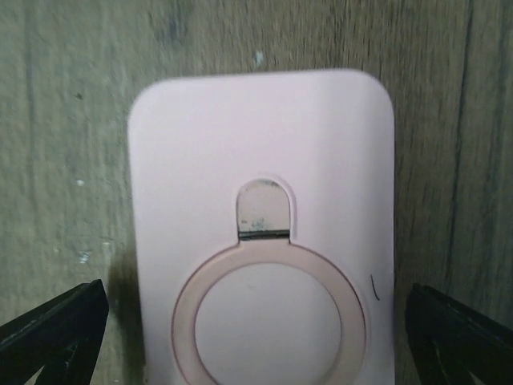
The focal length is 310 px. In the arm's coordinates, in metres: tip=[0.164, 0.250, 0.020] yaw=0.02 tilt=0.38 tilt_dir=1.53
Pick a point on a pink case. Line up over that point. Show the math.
Pink case: at (260, 144)
Going straight down, the gripper lands at: (260, 305)
Error right in the image ≈ 0.000 m
Error up in the image ≈ 0.048 m
Image right, in the arm's axes = (cos(yaw), sin(yaw)) = (cos(0.02), sin(0.02)) = (1.000, 0.020)
Image up, in the arm's axes = (-sin(yaw), cos(yaw)) = (-0.020, 1.000)
Move = error right * image right + error up * image up = 0.000 * (1.000, 0.020) + 0.048 * (-0.020, 1.000) = (-0.001, 0.048) m
Target = tip + move = (0.164, 0.250) + (-0.001, 0.048) = (0.163, 0.298) m
Distance to move = sqrt((-0.001)^2 + 0.048^2) = 0.048 m
Already lined up (within 0.02 m)? 0.048 >= 0.02, so no
